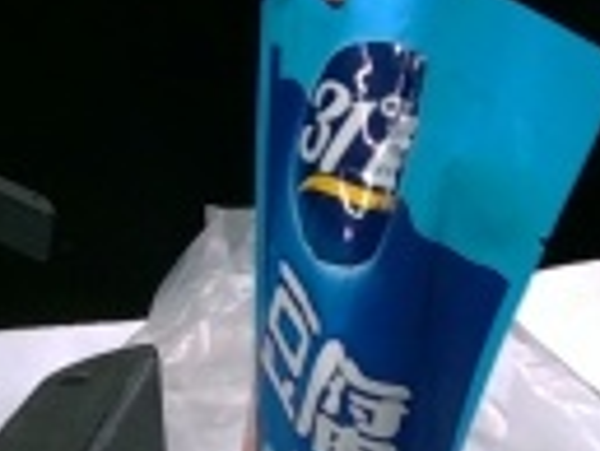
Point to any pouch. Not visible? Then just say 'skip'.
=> (x=397, y=360)
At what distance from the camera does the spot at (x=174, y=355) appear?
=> 40 cm
